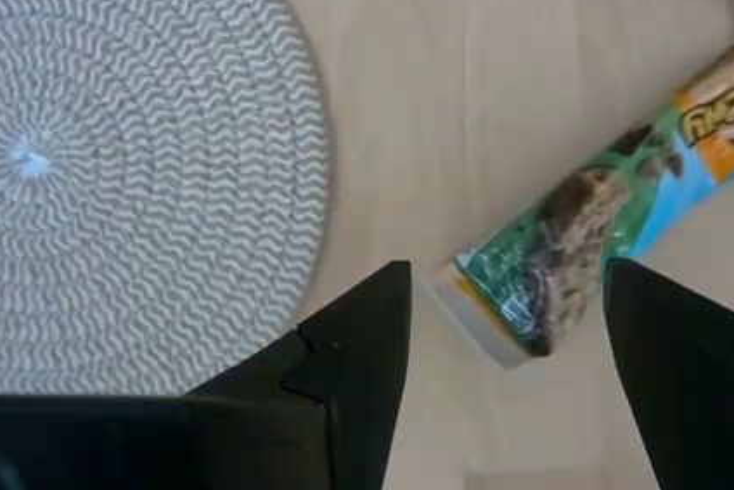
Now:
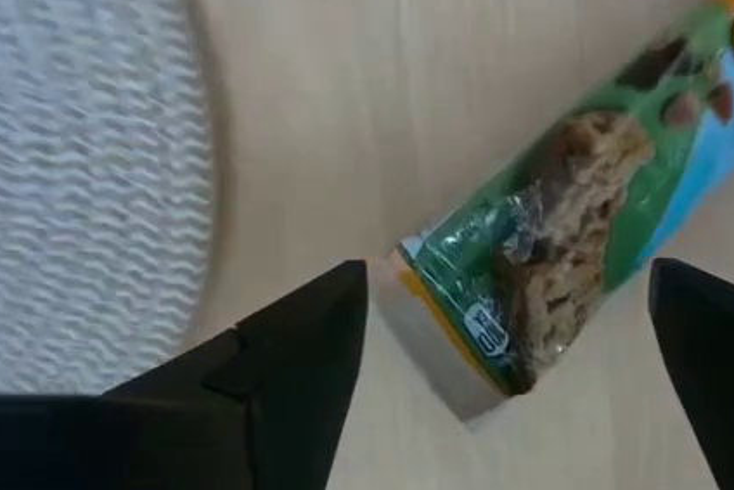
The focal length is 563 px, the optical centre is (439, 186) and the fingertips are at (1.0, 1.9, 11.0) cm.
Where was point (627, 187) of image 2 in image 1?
[615, 217]
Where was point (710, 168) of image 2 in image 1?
[670, 209]
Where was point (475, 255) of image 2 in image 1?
[511, 262]
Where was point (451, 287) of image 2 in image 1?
[492, 286]
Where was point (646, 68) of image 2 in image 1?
[628, 141]
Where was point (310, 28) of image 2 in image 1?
[402, 101]
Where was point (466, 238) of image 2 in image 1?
[505, 250]
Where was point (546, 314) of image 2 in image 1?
[561, 300]
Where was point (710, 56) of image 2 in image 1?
[668, 136]
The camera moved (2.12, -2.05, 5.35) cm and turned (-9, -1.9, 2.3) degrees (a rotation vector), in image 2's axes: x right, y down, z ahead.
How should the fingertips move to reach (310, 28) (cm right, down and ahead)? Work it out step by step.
Same point in image 1: (402, 101)
Lens distortion: small
Without the rotation = (402, 101) rotated by (9, 1.9, -2.3) degrees = (414, 9)
Disparity in x = 414 − 310 = 104 px
Pixels from centre = 414 − 439 = -25 px
Depth = (focal length × move right − pixels from centre × move ahead) / disparity = (563 × 2.12 − (-25) × 5.35) / 104 = (1193.56 − (-133.75)) / 104 = 1327.31 / 104 = 12.8 cm
Right of the camera = (x − centre x) × depth / focal length = (310 − 439) × 12.8 / 563 = -2.9 cm
Down from the camera = (y − centre y) × depth / focal length = (28 − 186) × 12.8 / 563 = -3.6 cm
From the fingertips = (right, down, depth) − fingertips = (-2.9, -3.6, 12.8) − (1.0, 1.9, 11.0) = (-3.9, -5.5, 1.8) cm
Between the fingers? no
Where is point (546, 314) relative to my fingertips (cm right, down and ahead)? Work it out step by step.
Same point in image 1: (561, 300)
Lens distortion: small
Without the rotation = (561, 300) rotated by (9, 1.9, -2.3) degrees = (581, 205)
Disparity in y = 205 − 314 = -109 px
Pixels from centre = 205 − 186 = 19 px
Depth = (focal length × move down − pixels from centre × move ahead) / disparity = (563 × (-2.05) − 19 × 5.35) / (-109) = (-1154.15 − 101.65) / (-109) = -1255.8 / (-109) = 11.5 cm
Right of the camera = (x − centre x) × depth / focal length = (546 − 439) × 11.5 / 563 = 2.2 cm
Down from the camera = (y − centre y) × depth / focal length = (314 − 186) × 11.5 / 563 = 2.6 cm
From the fingertips = (right, down, depth) − fingertips = (2.2, 2.6, 11.5) − (1.0, 1.9, 11.0) = (1.2, 0.7, 0.5) cm
Between the fingers? yes
